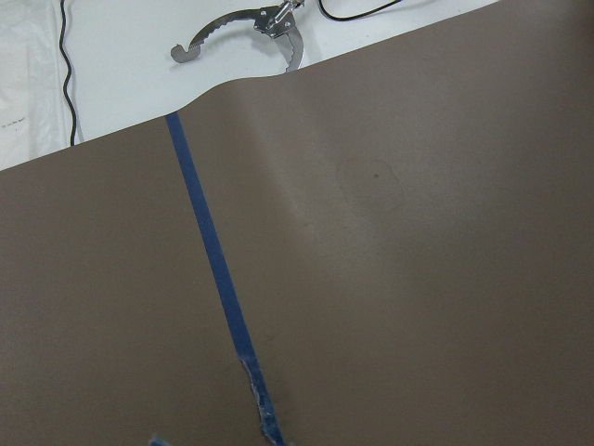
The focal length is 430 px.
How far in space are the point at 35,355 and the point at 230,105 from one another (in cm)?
21.5

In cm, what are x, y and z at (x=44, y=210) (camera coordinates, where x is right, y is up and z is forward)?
(-18.1, 1.1, 30.9)

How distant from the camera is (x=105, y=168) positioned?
0.320 metres

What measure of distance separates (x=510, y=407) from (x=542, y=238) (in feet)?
0.344

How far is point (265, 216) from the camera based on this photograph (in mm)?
291

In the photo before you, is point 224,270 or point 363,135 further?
point 363,135

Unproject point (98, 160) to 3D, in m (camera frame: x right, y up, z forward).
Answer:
(-0.149, 0.049, 0.324)

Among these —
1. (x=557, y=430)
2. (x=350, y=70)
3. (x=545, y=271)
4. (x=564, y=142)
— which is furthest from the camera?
(x=350, y=70)

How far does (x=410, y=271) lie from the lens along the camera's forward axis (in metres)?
0.266

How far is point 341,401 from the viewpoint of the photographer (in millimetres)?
237

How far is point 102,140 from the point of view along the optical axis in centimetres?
33.2

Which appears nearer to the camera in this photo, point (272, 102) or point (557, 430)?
point (557, 430)

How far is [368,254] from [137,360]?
0.154 metres

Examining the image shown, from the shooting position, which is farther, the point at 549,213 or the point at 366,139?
the point at 366,139

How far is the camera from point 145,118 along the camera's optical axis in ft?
1.569

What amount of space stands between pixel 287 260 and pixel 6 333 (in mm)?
183

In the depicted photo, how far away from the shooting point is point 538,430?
0.731ft

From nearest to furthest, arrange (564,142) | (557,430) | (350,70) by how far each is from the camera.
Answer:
(557,430), (564,142), (350,70)

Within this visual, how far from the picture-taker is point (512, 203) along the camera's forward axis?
0.924ft

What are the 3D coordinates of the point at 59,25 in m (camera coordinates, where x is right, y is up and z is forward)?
(-0.309, 0.260, 0.558)

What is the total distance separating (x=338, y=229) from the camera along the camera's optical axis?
28.3 cm

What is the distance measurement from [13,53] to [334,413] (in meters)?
0.581

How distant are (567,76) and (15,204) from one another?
1.378ft
